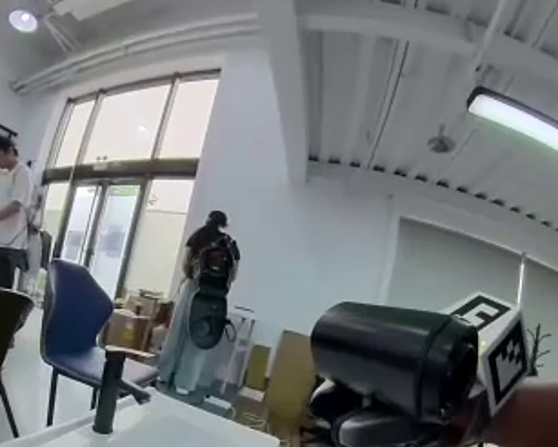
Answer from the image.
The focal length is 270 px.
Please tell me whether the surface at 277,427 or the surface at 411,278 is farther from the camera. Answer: surface at 411,278
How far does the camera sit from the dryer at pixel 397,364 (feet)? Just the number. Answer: 0.6
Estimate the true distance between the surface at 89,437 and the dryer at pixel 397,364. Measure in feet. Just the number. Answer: 1.7
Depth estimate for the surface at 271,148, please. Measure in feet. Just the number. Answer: 11.7
